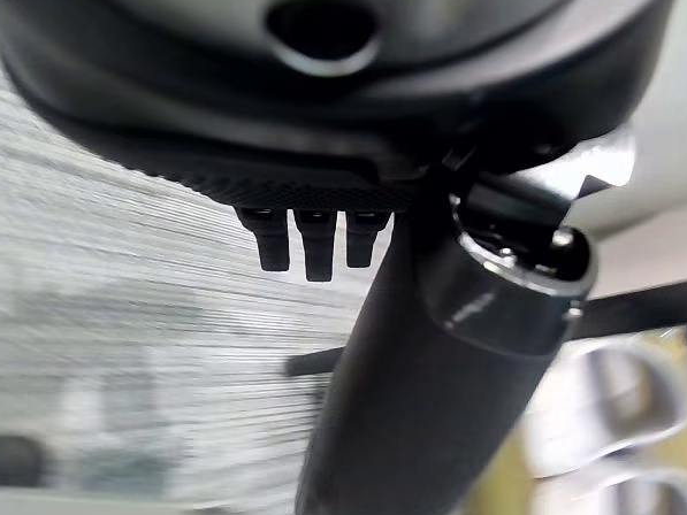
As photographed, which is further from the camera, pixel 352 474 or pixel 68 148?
pixel 68 148

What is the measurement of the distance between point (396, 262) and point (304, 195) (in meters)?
0.025

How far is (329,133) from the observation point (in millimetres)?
53

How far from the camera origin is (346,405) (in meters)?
0.077

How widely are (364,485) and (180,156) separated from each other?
7.9 centimetres

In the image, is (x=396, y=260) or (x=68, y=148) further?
(x=68, y=148)

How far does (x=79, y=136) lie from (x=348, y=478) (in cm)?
8.6

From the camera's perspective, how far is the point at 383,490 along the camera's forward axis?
77 mm

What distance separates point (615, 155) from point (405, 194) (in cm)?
3.5

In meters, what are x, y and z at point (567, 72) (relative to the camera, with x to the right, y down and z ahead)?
(0.028, -0.023, 0.044)

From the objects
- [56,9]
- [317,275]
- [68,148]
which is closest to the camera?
[56,9]

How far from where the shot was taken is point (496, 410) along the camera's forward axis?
0.063 meters

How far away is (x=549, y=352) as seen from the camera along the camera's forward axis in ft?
0.193

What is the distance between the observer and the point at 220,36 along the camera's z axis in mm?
43

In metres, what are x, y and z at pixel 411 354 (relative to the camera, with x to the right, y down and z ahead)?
(0.013, 0.018, 0.064)

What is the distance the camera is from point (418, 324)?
62mm

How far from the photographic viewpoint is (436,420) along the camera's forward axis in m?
0.066

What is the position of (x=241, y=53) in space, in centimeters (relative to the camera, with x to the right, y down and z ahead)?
(-1.3, -2.5, 4.5)

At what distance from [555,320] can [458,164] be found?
31 mm

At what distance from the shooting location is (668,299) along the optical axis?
0.617 ft

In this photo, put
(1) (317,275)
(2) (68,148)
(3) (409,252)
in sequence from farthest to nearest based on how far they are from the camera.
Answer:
(2) (68,148) > (1) (317,275) > (3) (409,252)

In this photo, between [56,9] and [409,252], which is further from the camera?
[409,252]
